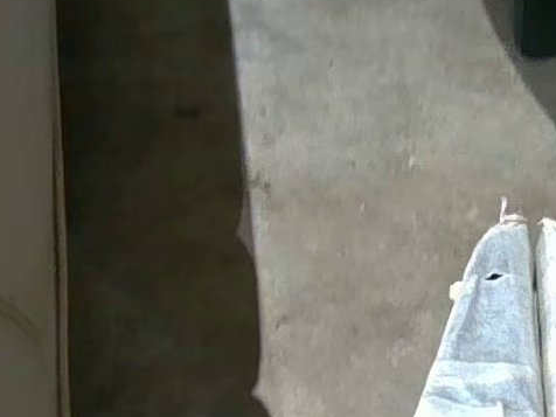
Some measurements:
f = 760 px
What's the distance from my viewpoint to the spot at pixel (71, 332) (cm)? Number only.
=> 73.1
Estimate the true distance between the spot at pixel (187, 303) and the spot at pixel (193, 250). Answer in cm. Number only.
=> 5.2
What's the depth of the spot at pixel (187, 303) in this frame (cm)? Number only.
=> 72.8
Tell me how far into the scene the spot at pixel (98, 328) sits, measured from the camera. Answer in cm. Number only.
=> 72.8
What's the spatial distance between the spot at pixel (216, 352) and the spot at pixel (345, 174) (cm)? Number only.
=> 21.2
